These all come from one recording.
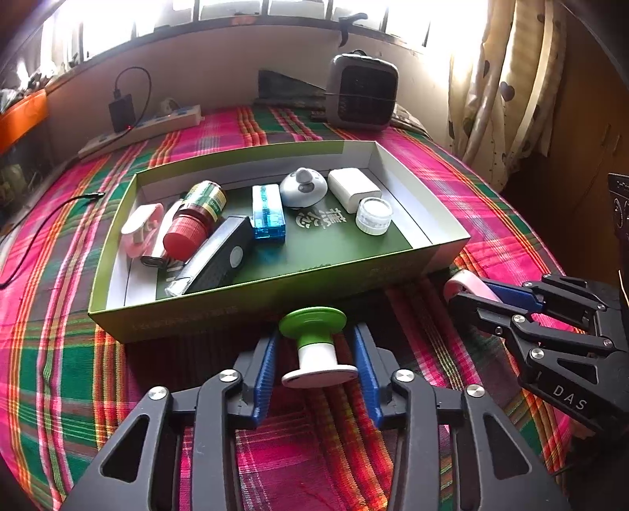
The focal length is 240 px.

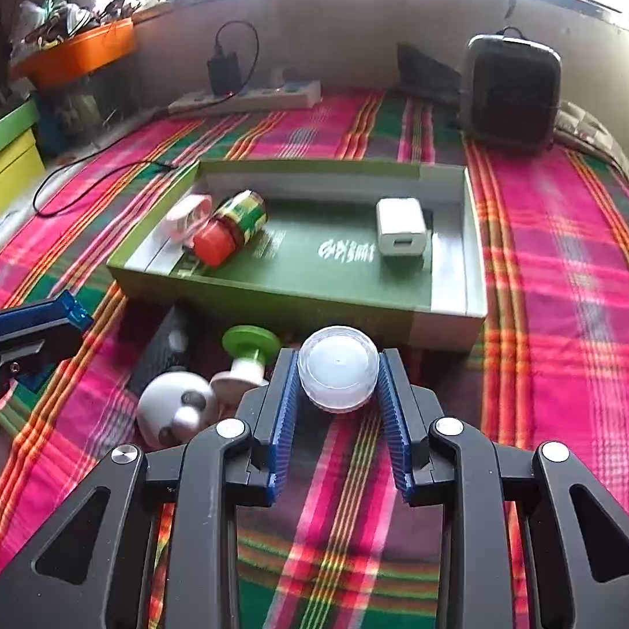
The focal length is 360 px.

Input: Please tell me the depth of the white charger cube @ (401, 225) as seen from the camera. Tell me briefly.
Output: 0.236 m from the camera.
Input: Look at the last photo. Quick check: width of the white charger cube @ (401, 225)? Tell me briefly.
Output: That'd be about 0.034 m.
